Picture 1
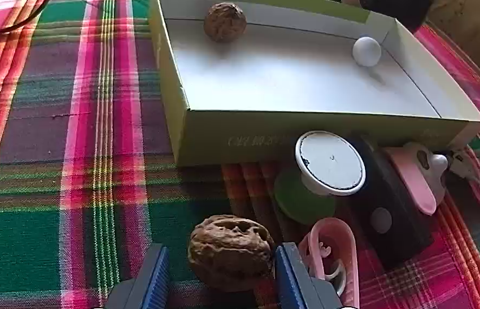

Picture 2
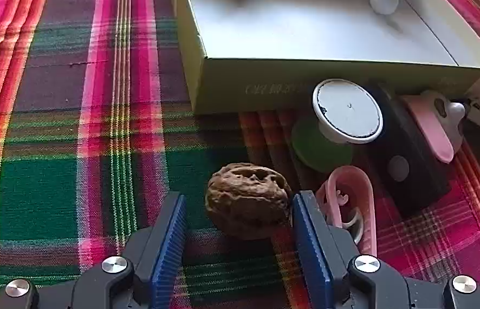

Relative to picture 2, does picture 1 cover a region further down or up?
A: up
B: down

A

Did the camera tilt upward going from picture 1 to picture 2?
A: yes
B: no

B

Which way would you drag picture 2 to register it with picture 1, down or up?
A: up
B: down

B

